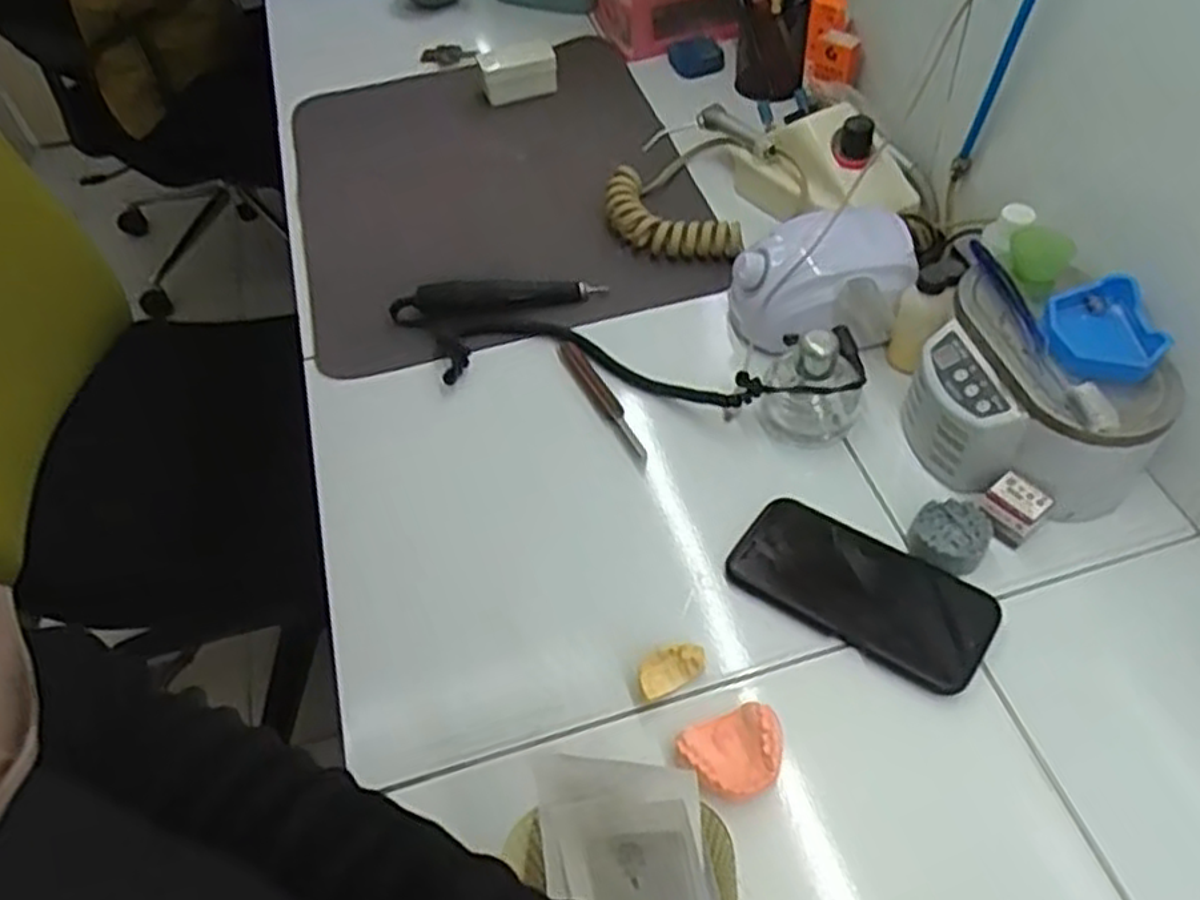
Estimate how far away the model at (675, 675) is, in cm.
55.7
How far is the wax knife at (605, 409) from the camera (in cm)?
70.8
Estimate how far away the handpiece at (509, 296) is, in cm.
77.9
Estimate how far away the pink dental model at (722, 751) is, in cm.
52.1
